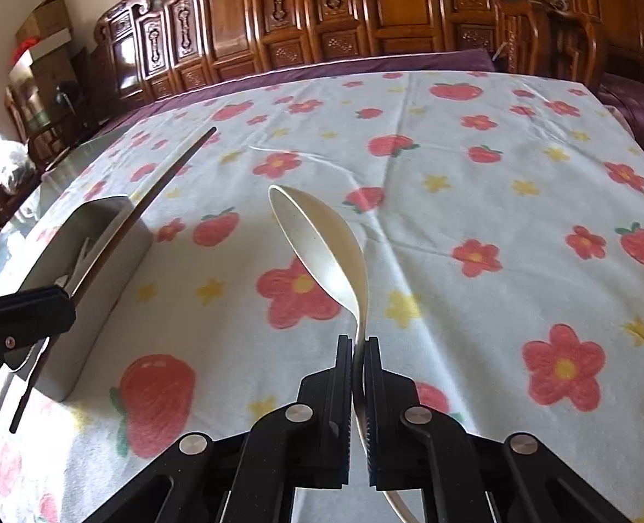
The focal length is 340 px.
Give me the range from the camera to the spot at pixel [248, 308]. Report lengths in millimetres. 234 mm.
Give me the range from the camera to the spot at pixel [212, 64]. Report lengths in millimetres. 1242 mm.
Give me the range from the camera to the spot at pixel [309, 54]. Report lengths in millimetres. 1108 mm.
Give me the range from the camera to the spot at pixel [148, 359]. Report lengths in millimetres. 223 mm.
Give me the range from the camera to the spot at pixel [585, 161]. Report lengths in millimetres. 261 mm.
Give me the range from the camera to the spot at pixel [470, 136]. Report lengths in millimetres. 326 mm.
